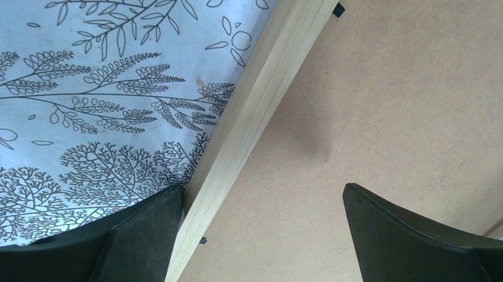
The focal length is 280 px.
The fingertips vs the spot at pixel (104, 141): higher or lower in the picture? lower
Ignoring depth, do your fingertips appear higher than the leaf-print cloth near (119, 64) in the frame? no
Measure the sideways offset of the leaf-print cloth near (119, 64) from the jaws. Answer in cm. left: 5.4 cm
